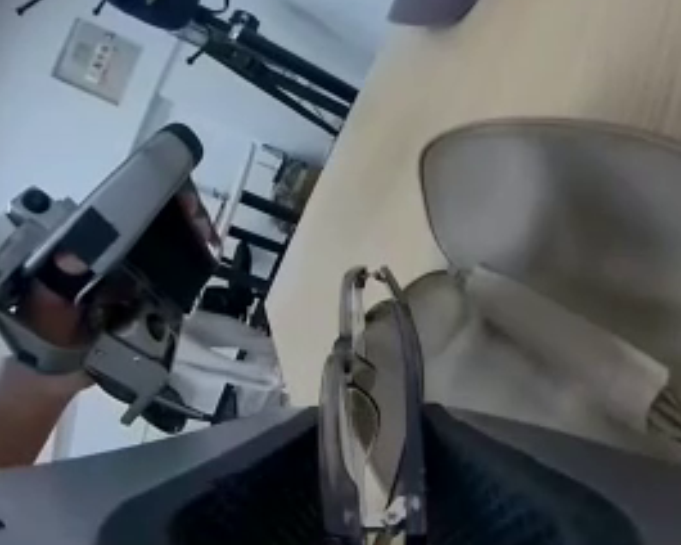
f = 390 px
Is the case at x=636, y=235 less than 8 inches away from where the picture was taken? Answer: yes
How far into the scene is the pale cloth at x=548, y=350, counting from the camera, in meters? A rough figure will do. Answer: 0.13 meters
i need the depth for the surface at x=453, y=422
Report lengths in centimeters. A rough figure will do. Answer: 10 centimeters
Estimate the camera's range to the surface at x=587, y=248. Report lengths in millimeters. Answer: 123 millimeters
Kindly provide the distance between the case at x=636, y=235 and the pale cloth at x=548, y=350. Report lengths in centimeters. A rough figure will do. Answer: 5 centimeters
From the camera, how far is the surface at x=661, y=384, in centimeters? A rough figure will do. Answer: 9 centimeters
